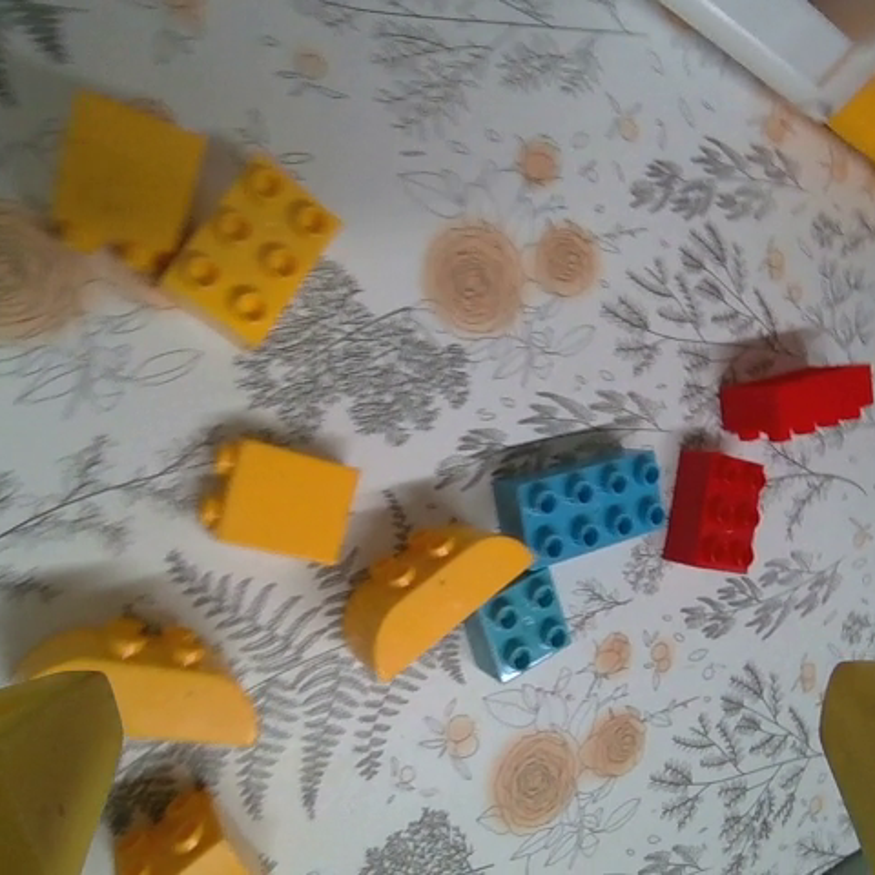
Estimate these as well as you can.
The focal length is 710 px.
<question>what depth is the blue brick near (582, 505) at
Answer in centimeters. Return JSON.</question>
<answer>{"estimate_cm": 25.6}</answer>
<question>Hey, how wide's the red brick near (717, 509)? Answer in centimeters. Return JSON.</question>
<answer>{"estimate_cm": 3.6}</answer>
<question>the depth at the red brick near (717, 509)? Answer in centimeters. Return JSON.</question>
<answer>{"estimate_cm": 28.9}</answer>
